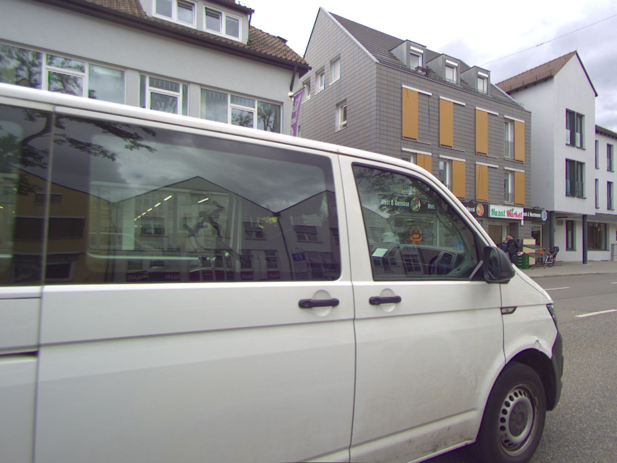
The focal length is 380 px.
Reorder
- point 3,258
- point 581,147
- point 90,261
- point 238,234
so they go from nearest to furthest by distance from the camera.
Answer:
point 238,234 → point 3,258 → point 90,261 → point 581,147

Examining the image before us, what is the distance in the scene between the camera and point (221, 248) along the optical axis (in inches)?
61.5

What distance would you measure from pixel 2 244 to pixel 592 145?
39.6 metres

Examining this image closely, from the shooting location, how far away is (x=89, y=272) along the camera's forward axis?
8.82ft

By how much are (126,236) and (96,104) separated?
49cm

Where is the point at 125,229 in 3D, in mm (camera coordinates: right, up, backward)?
(-650, 7, -1379)

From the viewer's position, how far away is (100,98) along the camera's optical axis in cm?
129

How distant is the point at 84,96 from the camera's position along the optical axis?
4.42 feet

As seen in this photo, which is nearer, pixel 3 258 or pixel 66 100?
pixel 66 100

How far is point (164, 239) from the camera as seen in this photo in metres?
1.42

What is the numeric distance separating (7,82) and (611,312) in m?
9.31

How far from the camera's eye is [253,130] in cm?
171

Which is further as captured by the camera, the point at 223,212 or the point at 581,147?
the point at 581,147

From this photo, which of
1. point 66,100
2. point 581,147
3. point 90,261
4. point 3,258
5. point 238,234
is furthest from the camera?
point 581,147

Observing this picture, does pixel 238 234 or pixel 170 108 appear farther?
pixel 238 234

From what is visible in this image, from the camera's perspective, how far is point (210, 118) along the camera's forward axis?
4.97 ft

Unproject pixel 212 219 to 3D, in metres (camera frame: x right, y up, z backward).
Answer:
(-0.44, 0.05, -1.75)

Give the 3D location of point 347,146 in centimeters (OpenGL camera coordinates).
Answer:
(20, 42, -193)

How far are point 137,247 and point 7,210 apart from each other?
0.40m

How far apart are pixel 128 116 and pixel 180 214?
0.40 meters

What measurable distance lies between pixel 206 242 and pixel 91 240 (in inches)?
15.3

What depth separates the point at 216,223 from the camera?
1.71m

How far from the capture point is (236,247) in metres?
1.55
